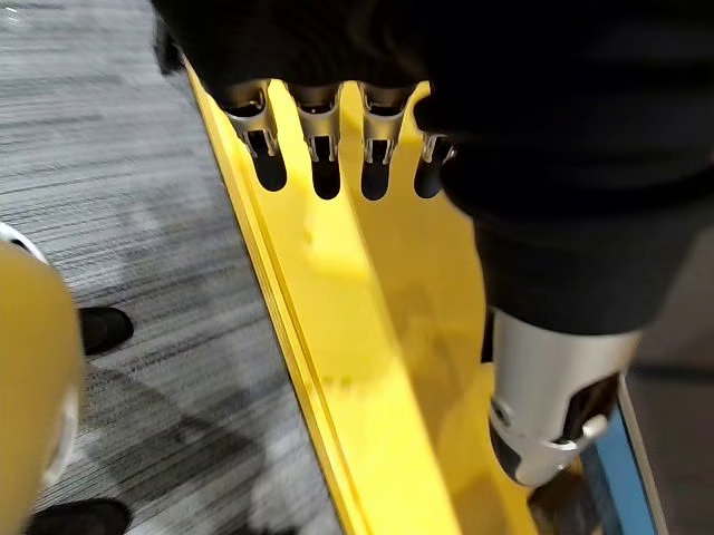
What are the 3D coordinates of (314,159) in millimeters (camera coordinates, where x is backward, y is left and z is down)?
(-151, 24, -53)

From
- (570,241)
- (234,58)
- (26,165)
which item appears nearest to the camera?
(570,241)

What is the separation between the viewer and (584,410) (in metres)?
0.063

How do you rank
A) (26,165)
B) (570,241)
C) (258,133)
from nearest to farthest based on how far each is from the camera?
(570,241), (258,133), (26,165)

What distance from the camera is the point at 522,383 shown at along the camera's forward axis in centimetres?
7.2

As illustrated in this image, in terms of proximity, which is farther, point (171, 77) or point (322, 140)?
point (171, 77)

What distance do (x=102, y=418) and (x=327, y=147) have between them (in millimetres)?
572

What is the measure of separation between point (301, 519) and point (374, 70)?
73.5 centimetres

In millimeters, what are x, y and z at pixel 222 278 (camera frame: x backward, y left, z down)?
(-599, 260, 3)

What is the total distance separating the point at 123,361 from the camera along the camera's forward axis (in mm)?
510

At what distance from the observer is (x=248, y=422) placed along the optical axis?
0.580 metres

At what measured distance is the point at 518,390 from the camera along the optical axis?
7.4 centimetres

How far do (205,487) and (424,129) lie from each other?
659 mm

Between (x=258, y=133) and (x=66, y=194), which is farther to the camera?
(x=66, y=194)

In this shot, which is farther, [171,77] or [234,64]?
[171,77]

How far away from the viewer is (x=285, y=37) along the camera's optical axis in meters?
0.064

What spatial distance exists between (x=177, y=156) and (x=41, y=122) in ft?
0.615

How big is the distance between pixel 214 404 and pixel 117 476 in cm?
15.5

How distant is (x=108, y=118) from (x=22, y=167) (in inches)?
5.66

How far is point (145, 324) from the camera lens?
1.744 ft

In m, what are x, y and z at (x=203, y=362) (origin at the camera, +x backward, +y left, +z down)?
(-0.561, 0.276, 0.146)

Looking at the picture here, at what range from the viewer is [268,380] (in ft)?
1.997

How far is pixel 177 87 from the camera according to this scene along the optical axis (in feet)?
1.990
